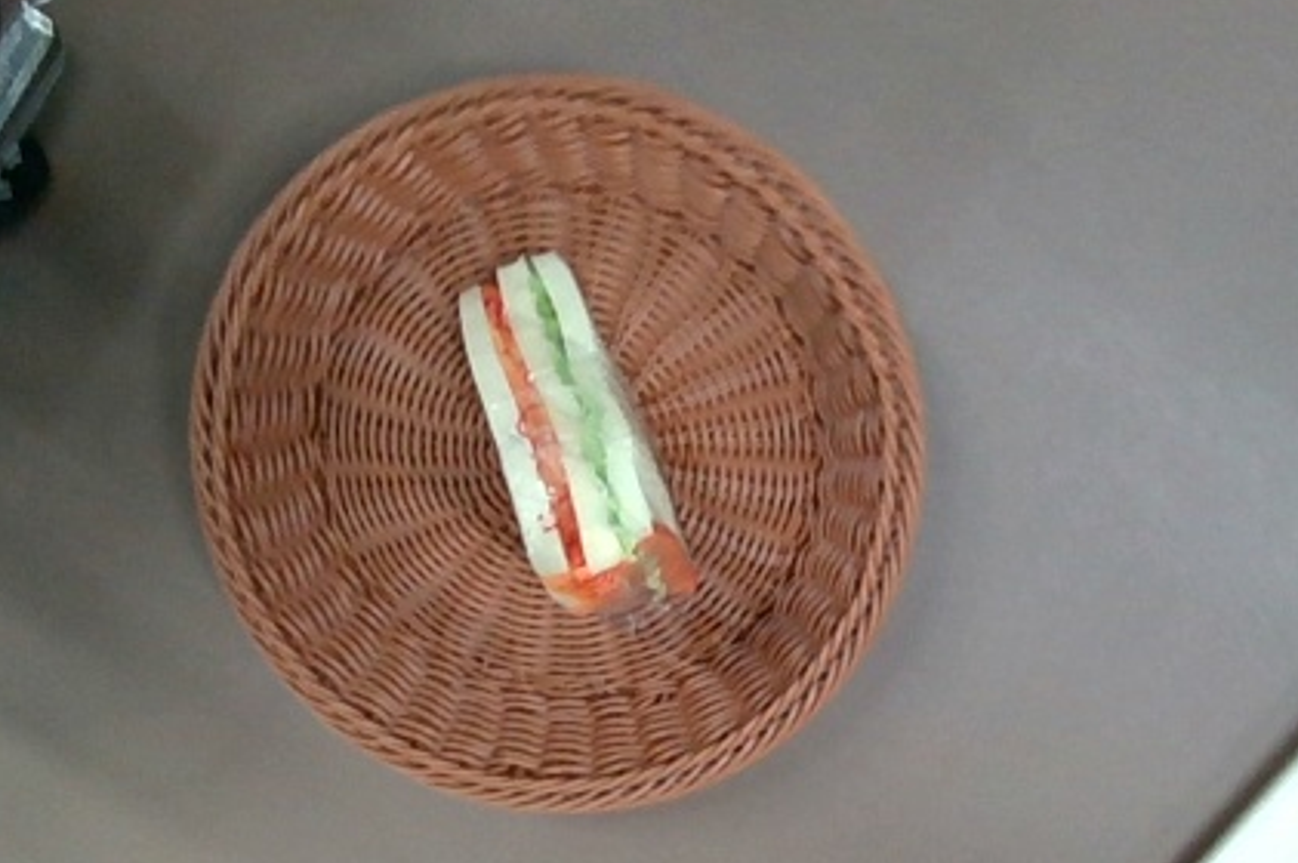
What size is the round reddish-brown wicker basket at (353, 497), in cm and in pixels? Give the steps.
Real span: about 29.2 cm
Edges: (559, 78), (559, 809)
Span in pixels = 809 - 78 = 731 px
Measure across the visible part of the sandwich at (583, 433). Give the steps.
Real span: about 5.2 cm
Edges: (500, 463), (634, 415)
Span in pixels = sqrt((634 - 500)^2 + (463 - 415)^2) = 142 px
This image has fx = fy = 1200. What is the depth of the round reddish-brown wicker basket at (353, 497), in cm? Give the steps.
Distance = focal length * real span / span in pixels = 1200 * 29.2 / 731 = 47.9 cm
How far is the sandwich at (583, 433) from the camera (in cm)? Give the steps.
Distance = focal length * real span / span in pixels = 1200 * 5.2 / 142 = 43.9 cm
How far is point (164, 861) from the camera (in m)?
0.593
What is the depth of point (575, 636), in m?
0.539
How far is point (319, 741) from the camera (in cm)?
57.2
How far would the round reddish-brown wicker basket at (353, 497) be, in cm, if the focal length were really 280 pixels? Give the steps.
Distance = focal length * real span / span in pixels = 280 * 29.2 / 731 = 11.2 cm
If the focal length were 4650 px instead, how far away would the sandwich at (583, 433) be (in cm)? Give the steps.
Distance = focal length * real span / span in pixels = 4650 * 5.2 / 142 = 170.3 cm
